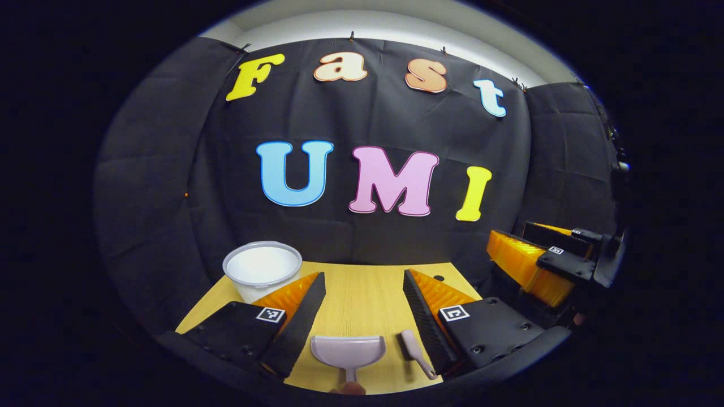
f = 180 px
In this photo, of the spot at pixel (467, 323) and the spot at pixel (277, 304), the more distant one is the spot at pixel (277, 304).
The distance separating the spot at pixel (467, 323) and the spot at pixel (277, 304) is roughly 0.09m.
